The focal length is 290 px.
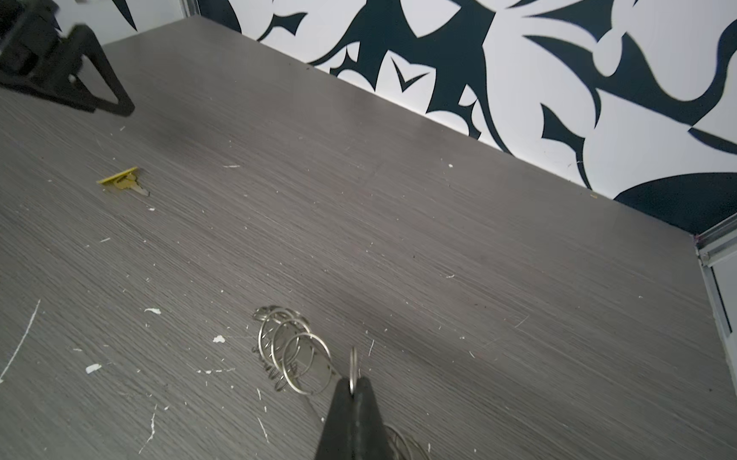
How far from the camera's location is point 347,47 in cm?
61.2

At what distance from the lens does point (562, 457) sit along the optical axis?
277 mm

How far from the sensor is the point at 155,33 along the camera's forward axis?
1.999ft

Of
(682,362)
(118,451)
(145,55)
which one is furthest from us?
(145,55)

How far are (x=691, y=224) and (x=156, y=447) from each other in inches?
32.21

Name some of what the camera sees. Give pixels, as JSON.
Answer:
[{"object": "keyring", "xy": [353, 368]}]

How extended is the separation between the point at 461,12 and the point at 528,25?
108 mm

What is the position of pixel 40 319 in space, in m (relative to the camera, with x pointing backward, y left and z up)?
(-0.261, 0.319, -0.081)

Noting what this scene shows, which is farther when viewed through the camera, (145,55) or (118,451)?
(145,55)

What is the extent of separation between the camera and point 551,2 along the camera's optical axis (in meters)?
0.44

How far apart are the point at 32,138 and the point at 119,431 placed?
424 mm

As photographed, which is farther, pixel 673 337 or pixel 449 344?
pixel 673 337

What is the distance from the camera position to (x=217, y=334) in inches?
11.10

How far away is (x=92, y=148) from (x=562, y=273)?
687 millimetres

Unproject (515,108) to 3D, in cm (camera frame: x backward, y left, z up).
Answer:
(-54.2, -26.9, 21.1)

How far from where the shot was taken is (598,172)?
545 millimetres

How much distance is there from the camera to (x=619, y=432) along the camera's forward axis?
0.30 meters

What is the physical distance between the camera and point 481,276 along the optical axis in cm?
38.2
